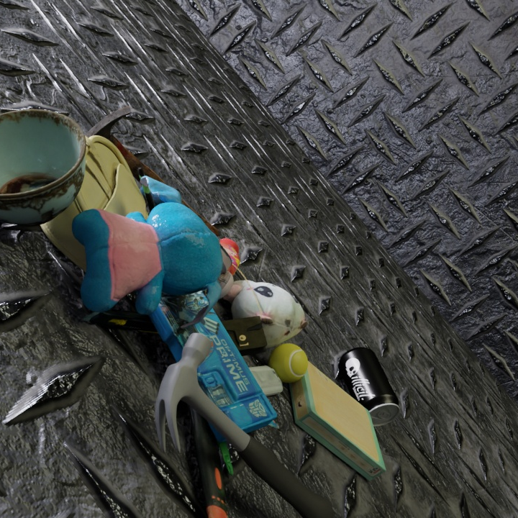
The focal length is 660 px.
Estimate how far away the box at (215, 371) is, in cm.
88.6
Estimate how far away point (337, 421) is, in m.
1.112
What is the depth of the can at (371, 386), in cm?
131.5
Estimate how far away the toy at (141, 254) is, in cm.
82.6
